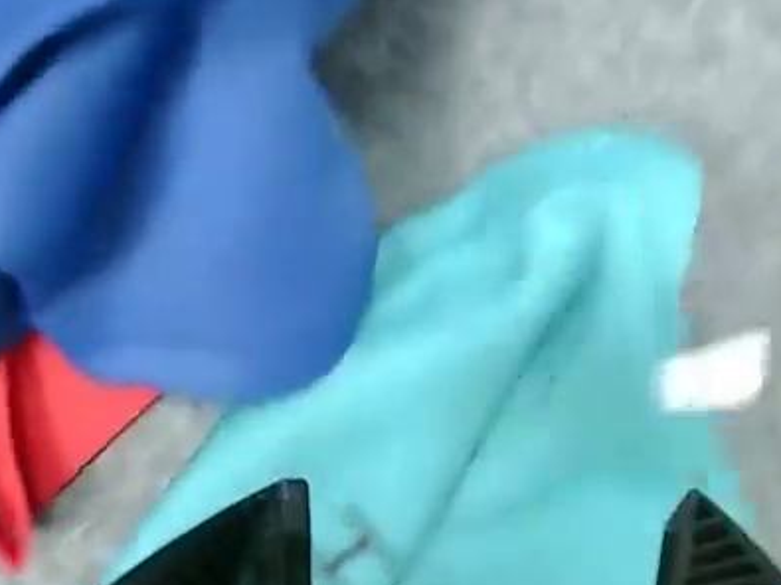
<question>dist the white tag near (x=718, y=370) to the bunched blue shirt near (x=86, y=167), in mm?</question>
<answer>140 mm</answer>
